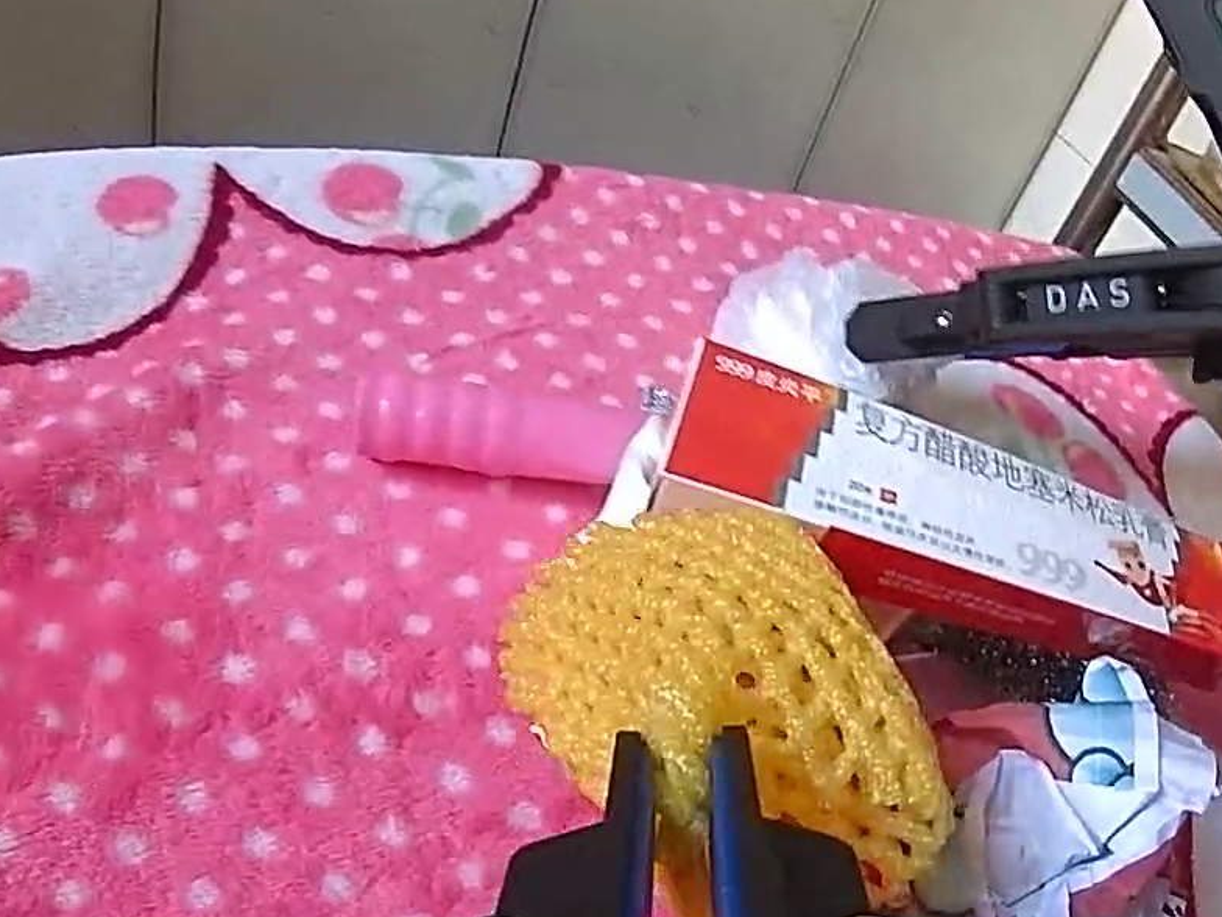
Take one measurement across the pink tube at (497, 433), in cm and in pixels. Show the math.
True size ≈ 2.4 cm
Edge pixels: (492, 479), (504, 385)
Size in the image = sqrt((504 - 492)^2 + (479 - 385)^2) = 95 px
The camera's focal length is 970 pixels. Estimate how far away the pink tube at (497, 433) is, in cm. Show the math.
Distance from the camera = focal length * true size / size in the image = 970 * 2.4 / 95 = 24.5 cm
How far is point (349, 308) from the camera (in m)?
0.282
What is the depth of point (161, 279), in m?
0.262
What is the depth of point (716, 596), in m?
0.139
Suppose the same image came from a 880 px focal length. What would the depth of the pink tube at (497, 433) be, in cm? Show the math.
Distance from the camera = focal length * true size / size in the image = 880 * 2.4 / 95 = 22.2 cm
